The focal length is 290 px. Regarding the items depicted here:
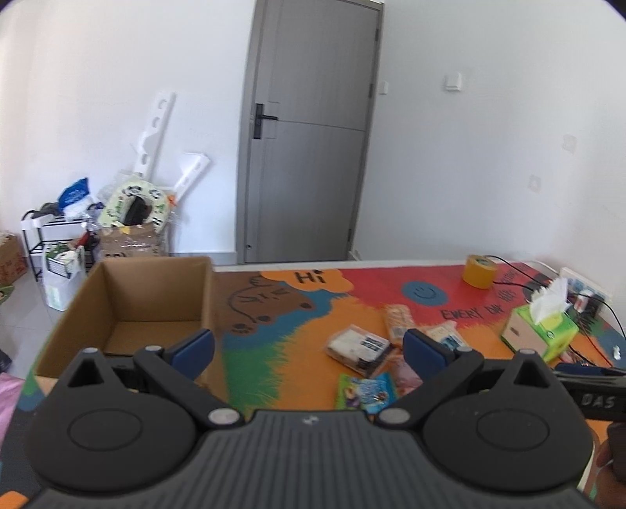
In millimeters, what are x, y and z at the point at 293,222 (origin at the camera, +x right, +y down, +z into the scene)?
(-114, -271, 2011)

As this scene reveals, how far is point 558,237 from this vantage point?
0.650 metres

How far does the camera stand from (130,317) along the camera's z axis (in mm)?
339

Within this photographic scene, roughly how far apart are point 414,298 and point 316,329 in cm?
20.5

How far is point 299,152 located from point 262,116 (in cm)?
34.5

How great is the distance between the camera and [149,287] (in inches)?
12.97

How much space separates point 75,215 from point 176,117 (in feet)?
2.935

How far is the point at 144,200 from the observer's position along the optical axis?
1.402 meters

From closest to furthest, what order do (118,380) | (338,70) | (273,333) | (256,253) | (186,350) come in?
1. (118,380)
2. (186,350)
3. (273,333)
4. (338,70)
5. (256,253)

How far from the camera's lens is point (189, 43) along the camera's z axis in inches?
50.69

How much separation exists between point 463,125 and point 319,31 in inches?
45.78

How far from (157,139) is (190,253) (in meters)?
0.805

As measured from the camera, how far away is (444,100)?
43.23 inches

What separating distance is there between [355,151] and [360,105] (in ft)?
1.072

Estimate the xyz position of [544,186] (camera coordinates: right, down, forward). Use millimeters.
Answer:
(755, -243, 688)

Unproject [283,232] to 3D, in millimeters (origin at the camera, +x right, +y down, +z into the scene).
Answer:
(-180, -205, 2027)

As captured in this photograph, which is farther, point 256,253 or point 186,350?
point 256,253

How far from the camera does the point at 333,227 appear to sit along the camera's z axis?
211.3cm

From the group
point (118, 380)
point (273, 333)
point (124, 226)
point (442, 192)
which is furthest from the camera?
point (124, 226)

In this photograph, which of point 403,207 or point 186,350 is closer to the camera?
point 186,350

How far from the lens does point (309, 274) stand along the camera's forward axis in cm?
54.3

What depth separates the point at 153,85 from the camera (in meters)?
1.343

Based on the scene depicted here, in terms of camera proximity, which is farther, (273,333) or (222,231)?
(222,231)
